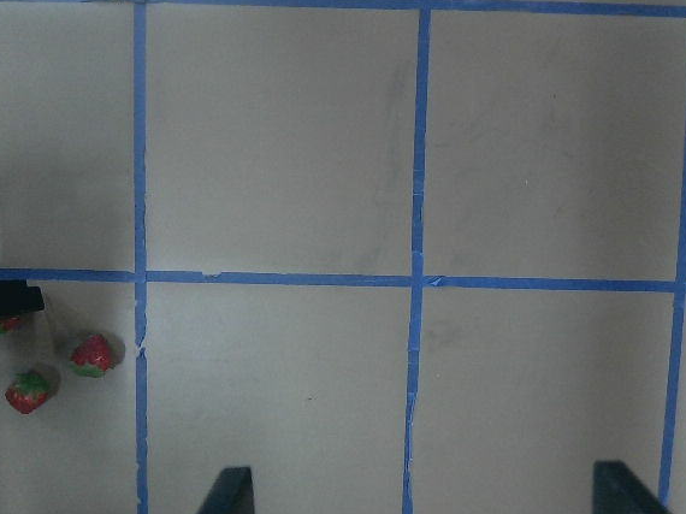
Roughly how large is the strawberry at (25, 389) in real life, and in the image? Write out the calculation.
Physical span ~ 3.0 cm
Edges: (15, 379), (41, 405)
Apparent span = sqrt((41 - 15)**2 + (405 - 379)**2) = 37 px
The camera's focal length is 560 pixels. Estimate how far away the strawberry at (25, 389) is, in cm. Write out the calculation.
Distance from the camera = focal length * physical span / apparent span = 560 * 3.0 / 37 = 45.4 cm
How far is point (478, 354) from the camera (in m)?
0.50
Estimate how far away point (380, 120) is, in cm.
48.4
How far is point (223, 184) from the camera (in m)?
0.49
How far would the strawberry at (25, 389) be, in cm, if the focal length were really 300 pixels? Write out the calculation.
Distance from the camera = focal length * physical span / apparent span = 300 * 3.0 / 37 = 24.3 cm
